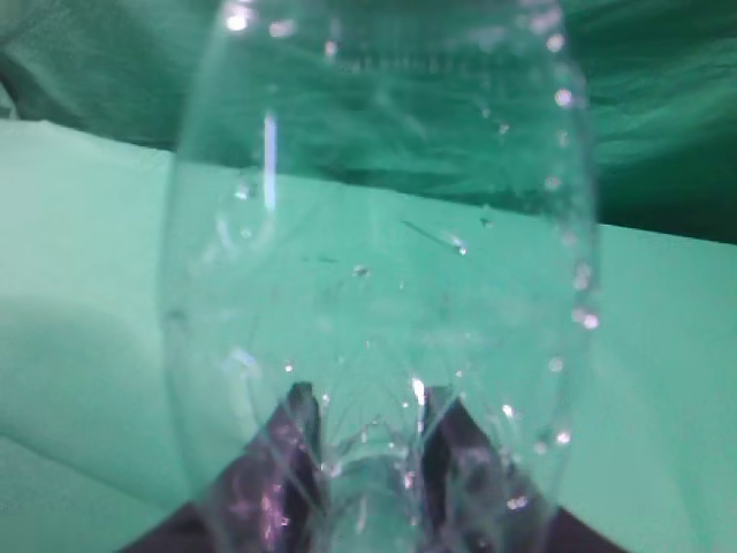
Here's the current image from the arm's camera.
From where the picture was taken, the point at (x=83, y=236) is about 482 millimetres away.
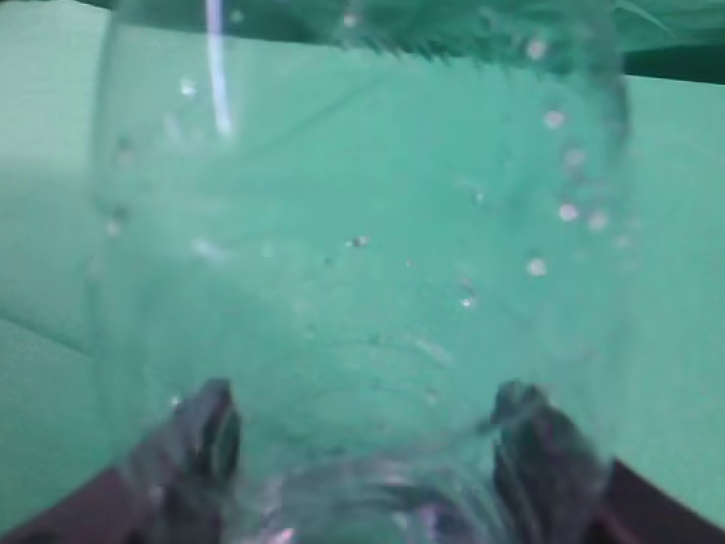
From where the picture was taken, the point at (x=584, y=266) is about 245 millimetres away.
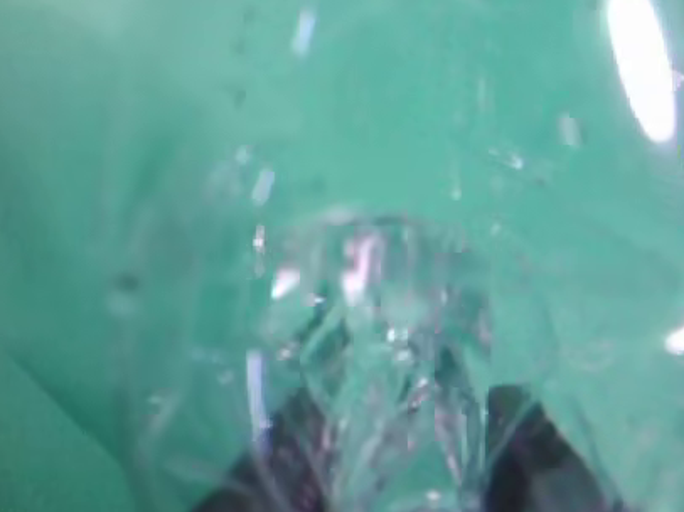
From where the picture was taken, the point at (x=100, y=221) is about 284 millimetres away.
